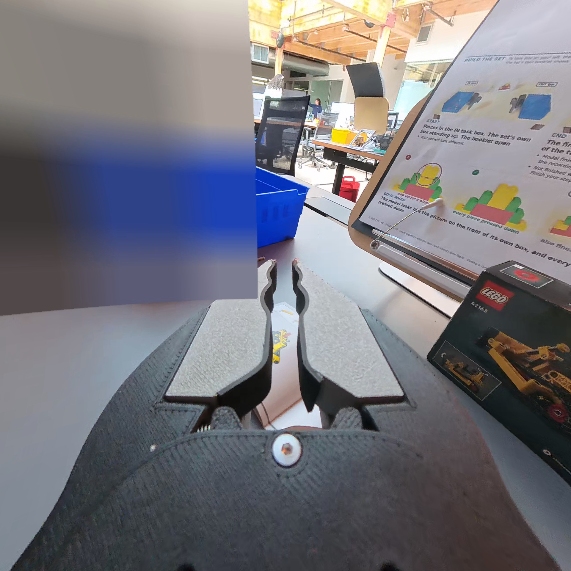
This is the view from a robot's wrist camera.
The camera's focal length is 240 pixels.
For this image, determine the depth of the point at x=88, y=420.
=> around 19.0cm
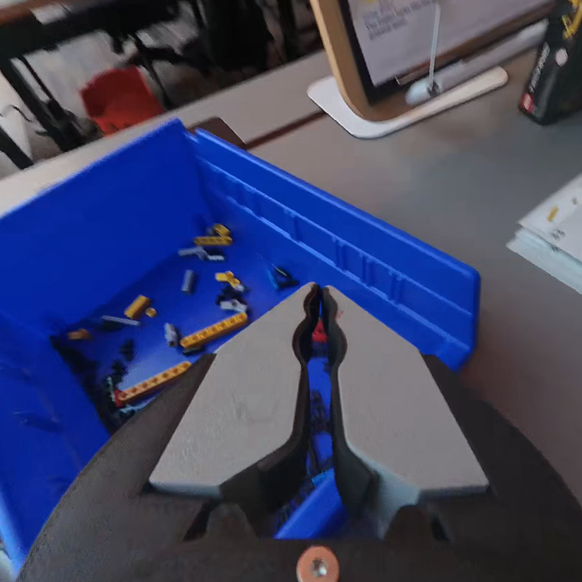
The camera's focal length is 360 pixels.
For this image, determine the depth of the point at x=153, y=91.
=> around 237.5cm
